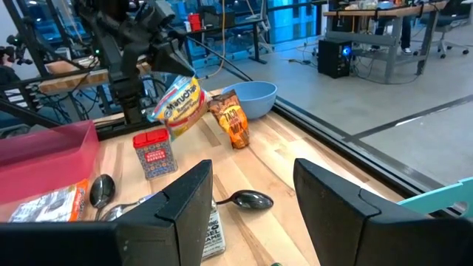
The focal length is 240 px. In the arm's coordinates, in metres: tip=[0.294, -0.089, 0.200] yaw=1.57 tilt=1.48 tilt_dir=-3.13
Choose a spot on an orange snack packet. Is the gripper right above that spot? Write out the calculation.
Orange snack packet: at (224, 104)
Going straight down, the gripper lands: below the image
Gap right in the image ≈ -0.050 m
Gap up in the image ≈ 0.394 m
Image right, in the arm's axes = (cos(yaw), sin(yaw)) = (cos(1.57), sin(1.57)) = (0.001, 1.000)
Image up, in the arm's axes = (-sin(yaw), cos(yaw)) = (-1.000, 0.001)
Move = gap right * image right + gap up * image up = -0.050 * (0.001, 1.000) + 0.394 * (-1.000, 0.001) = (-0.394, -0.050) m
Target = tip + move = (0.294, -0.089) + (-0.394, -0.050) = (-0.100, -0.139) m
Length of the move = sqrt((-0.394)^2 + (-0.050)^2) = 0.397 m
Lined up (within 0.02 m)? 0.397 >= 0.02, so no
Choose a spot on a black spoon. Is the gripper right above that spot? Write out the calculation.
Black spoon: at (102, 191)
Going straight down, the gripper lands: below the image
Gap right in the image ≈ -0.277 m
Gap up in the image ≈ 0.246 m
Image right, in the arm's axes = (cos(yaw), sin(yaw)) = (cos(1.57), sin(1.57)) = (0.001, 1.000)
Image up, in the arm's axes = (-sin(yaw), cos(yaw)) = (-1.000, 0.001)
Move = gap right * image right + gap up * image up = -0.277 * (0.001, 1.000) + 0.246 * (-1.000, 0.001) = (-0.246, -0.277) m
Target = tip + move = (0.294, -0.089) + (-0.246, -0.277) = (0.048, -0.366) m
Length of the move = sqrt((-0.246)^2 + (-0.277)^2) = 0.370 m
Lined up (within 0.02 m)? 0.370 >= 0.02, so no
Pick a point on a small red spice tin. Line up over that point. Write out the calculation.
Small red spice tin: at (151, 142)
Going straight down, the gripper lands: below the image
Gap right in the image ≈ -0.185 m
Gap up in the image ≈ 0.300 m
Image right, in the arm's axes = (cos(yaw), sin(yaw)) = (cos(1.57), sin(1.57)) = (0.001, 1.000)
Image up, in the arm's axes = (-sin(yaw), cos(yaw)) = (-1.000, 0.001)
Move = gap right * image right + gap up * image up = -0.185 * (0.001, 1.000) + 0.300 * (-1.000, 0.001) = (-0.300, -0.185) m
Target = tip + move = (0.294, -0.089) + (-0.300, -0.185) = (-0.006, -0.274) m
Length of the move = sqrt((-0.300)^2 + (-0.185)^2) = 0.352 m
Lined up already (within 0.02 m)? 0.352 >= 0.02, so no
